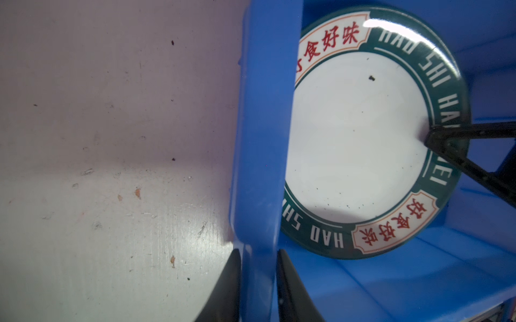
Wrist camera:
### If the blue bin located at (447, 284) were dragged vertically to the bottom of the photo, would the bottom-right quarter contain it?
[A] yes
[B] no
A

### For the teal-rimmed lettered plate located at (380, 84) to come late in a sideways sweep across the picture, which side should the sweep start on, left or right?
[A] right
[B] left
B

